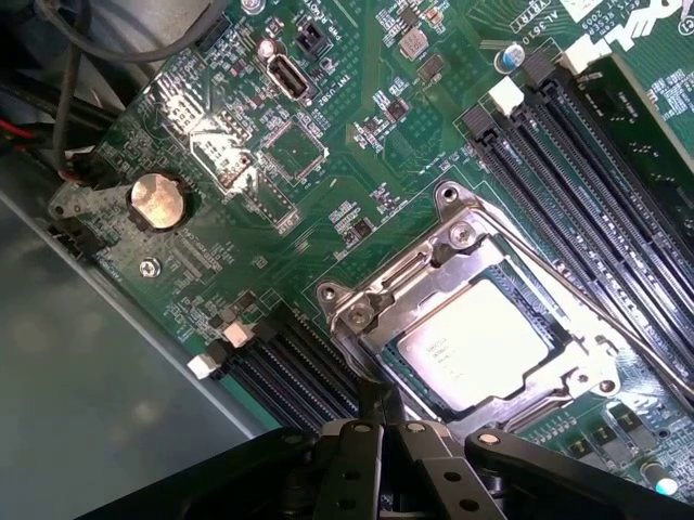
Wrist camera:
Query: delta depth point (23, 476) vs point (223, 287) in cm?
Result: About 2.8 cm.
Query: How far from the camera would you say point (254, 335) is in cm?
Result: About 15.2 cm.
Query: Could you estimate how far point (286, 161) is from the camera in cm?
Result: About 14.9 cm.
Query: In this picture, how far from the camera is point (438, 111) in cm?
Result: About 13.8 cm.
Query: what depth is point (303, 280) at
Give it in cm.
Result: About 16.1 cm.
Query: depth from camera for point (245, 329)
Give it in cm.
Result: About 15.0 cm.
